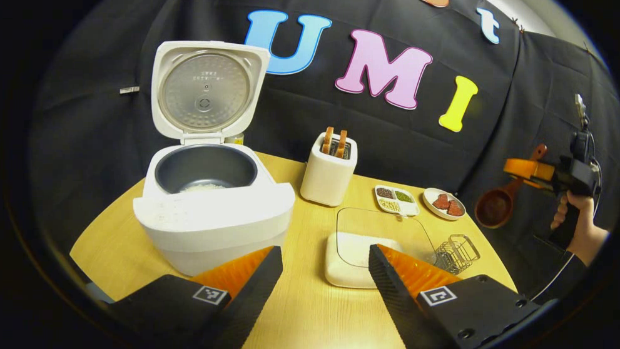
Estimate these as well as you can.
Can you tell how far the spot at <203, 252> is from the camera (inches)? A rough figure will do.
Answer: approx. 9in
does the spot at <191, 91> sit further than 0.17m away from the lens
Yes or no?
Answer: yes
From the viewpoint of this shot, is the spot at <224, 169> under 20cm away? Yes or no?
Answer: no
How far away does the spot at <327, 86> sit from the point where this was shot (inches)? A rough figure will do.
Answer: approx. 26in
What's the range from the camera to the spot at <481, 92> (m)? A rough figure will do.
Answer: approx. 0.60m
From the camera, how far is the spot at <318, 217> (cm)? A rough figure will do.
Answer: approx. 52cm
